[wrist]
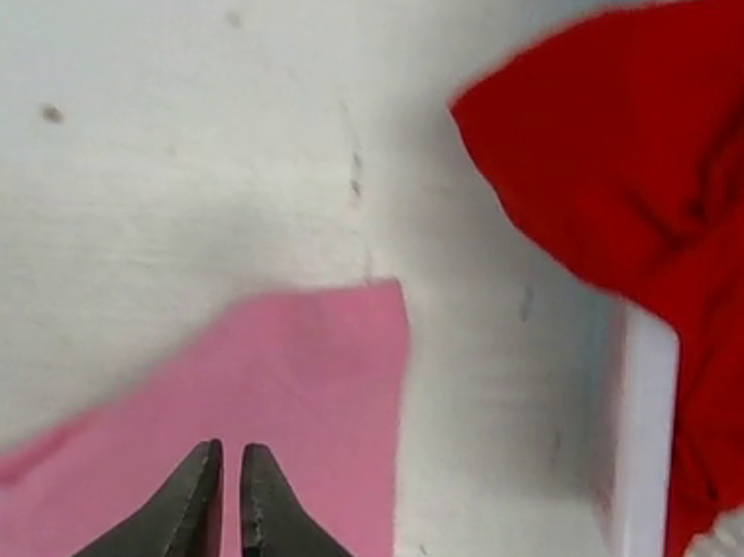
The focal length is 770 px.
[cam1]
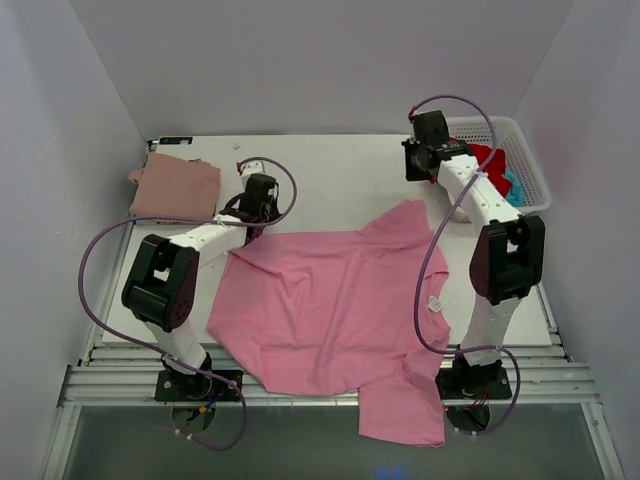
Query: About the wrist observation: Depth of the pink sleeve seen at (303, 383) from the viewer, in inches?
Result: 11.6
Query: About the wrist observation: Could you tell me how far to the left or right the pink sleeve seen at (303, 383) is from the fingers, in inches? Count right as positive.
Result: +0.8
